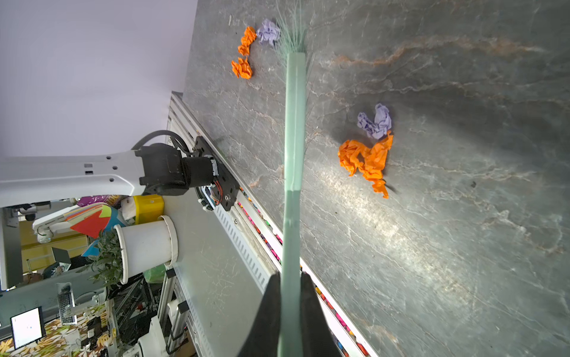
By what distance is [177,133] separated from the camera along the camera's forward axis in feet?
1.967

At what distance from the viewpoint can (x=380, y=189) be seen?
21.8 centimetres

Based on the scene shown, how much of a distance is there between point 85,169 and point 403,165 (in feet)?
1.358

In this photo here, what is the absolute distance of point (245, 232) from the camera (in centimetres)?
40.2

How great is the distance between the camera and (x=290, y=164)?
0.098 metres

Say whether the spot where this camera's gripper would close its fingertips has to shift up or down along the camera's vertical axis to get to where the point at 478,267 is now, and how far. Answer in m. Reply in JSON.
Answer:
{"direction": "down", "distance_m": 0.027}

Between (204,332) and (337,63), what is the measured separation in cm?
71.2

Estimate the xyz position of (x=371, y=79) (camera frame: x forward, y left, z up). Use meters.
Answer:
(0.222, -0.093, 0.096)

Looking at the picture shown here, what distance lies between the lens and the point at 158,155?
34.7 centimetres

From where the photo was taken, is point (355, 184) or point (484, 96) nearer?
point (484, 96)

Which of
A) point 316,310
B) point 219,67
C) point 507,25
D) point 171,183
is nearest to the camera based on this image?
point 316,310

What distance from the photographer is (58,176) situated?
264 mm

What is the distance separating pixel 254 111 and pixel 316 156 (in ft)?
0.509

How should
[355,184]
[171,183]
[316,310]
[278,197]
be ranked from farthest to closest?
[171,183]
[278,197]
[355,184]
[316,310]

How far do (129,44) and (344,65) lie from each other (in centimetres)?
56.3

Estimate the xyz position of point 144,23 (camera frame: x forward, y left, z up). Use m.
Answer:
(0.494, 0.356, 0.343)

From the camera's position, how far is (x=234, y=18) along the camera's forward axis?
386 mm

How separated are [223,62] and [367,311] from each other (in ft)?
1.549

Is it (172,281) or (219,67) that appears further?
(172,281)

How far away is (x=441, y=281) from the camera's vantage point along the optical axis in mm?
191

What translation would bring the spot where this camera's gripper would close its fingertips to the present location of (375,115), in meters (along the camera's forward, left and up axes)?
(0.113, -0.092, 0.105)

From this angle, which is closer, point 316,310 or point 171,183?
point 316,310

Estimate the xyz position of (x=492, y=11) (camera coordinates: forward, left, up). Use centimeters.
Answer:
(15.7, -16.1, 11.8)

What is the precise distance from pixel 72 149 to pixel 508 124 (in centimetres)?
86.1

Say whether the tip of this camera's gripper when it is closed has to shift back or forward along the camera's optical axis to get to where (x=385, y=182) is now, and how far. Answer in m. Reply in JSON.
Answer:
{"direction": "forward", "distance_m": 0.125}

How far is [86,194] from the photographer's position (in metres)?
0.294

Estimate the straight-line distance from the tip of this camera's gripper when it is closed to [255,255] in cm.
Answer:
31.5
